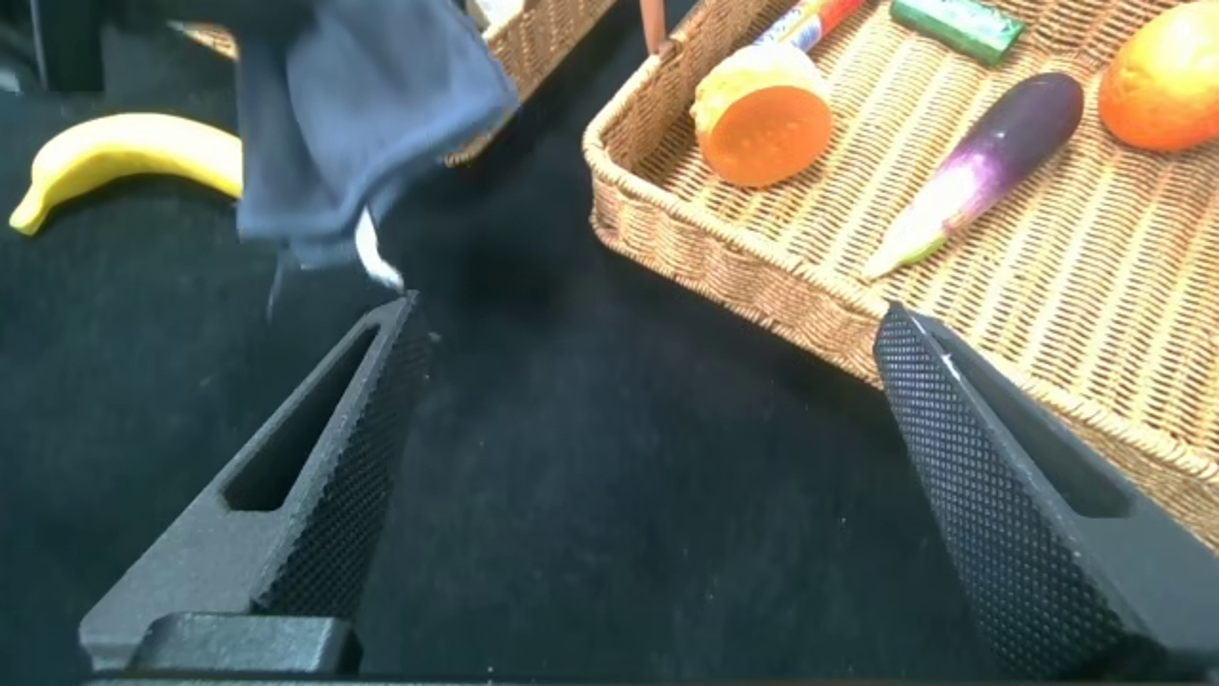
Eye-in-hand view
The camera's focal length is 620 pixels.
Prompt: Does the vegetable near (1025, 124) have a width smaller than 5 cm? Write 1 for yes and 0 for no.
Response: 1

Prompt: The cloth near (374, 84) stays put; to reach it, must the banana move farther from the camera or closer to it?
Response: closer

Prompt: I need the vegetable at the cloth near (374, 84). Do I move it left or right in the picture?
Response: left

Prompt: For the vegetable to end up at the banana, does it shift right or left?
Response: left

